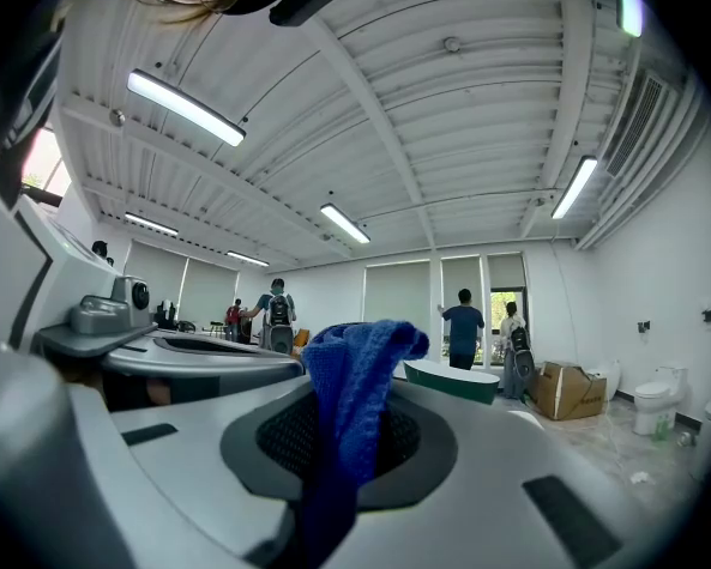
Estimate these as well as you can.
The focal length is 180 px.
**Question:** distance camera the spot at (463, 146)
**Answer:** 154.2 cm.

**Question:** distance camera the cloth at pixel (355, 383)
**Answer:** 7.3 cm.

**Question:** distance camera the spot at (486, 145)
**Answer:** 145.1 cm.

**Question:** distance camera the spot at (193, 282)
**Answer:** 379.6 cm.

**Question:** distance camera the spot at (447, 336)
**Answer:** 339.5 cm.

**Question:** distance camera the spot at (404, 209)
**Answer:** 245.7 cm.

